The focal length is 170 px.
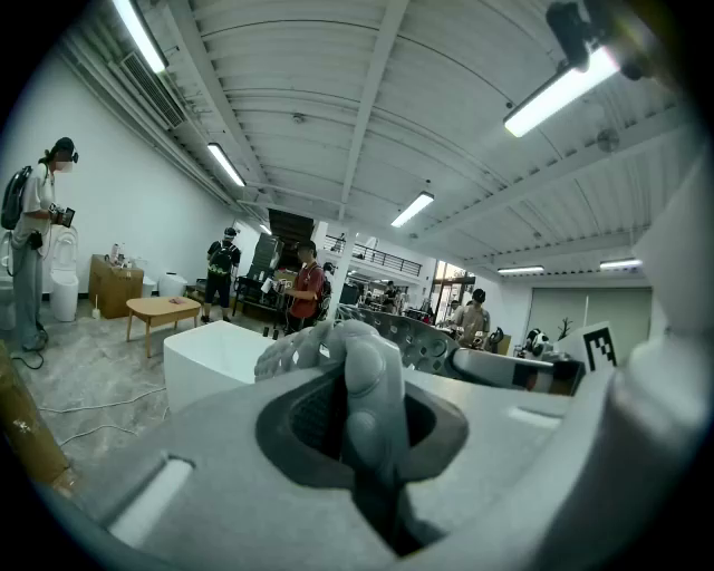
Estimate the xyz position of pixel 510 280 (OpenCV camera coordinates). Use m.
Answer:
(4.916, -0.055, 4.304)

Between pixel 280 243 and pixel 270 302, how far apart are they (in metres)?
1.515

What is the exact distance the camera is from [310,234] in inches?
180.06

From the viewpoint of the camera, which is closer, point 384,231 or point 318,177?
point 318,177

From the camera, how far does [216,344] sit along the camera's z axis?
0.948m

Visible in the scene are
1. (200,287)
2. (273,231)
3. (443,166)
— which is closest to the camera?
(443,166)

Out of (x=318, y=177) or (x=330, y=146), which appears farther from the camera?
(x=318, y=177)

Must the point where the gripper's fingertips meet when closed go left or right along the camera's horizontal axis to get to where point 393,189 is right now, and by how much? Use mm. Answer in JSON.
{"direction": "right", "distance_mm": 567}

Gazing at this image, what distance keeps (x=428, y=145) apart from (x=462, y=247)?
302.1 cm

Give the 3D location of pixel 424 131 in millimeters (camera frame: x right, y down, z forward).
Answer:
(675, -1507, 1277)

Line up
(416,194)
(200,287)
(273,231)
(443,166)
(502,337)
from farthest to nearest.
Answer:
(273,231)
(200,287)
(416,194)
(443,166)
(502,337)

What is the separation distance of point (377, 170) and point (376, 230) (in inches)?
76.59

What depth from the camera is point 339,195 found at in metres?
3.026

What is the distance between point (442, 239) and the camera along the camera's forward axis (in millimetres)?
3685

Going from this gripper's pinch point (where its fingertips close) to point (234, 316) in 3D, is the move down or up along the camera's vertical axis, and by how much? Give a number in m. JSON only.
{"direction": "down", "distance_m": 0.647}

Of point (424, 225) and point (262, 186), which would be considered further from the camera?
point (424, 225)

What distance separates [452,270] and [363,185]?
13.791 feet

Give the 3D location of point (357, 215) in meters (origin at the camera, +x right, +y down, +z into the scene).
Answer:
(0.023, -1.534, 3.740)

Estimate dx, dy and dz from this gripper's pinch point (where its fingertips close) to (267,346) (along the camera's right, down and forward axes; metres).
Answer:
(-0.733, 0.469, 1.122)

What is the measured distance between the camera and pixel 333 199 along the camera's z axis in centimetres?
317.5

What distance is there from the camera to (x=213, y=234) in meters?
3.548

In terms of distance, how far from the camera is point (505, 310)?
14.076 ft

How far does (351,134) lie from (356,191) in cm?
120.6

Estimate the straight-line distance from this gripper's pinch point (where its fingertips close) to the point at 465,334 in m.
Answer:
2.622

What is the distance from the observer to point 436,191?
215.8 centimetres

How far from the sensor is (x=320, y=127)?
1.521 m

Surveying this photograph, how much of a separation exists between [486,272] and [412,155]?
4625mm
